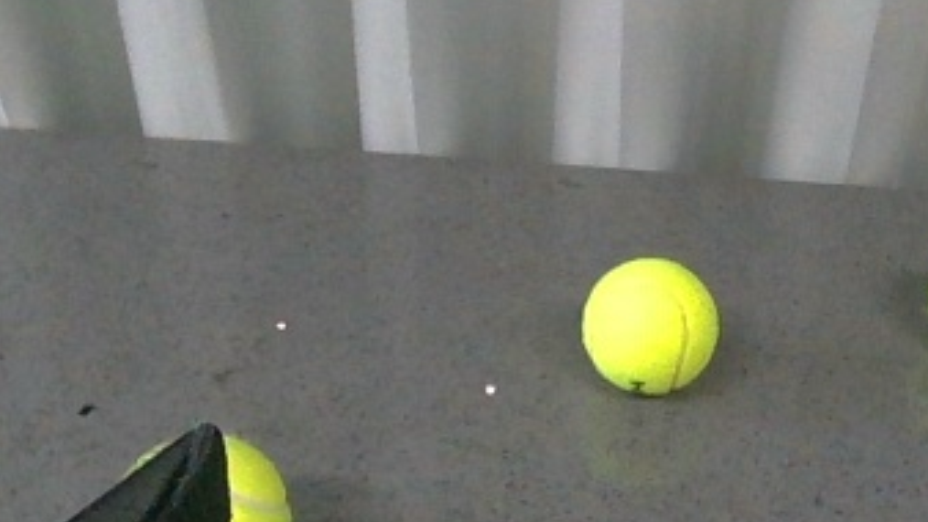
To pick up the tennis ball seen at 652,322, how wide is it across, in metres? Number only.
0.065
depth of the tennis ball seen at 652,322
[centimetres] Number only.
52.1
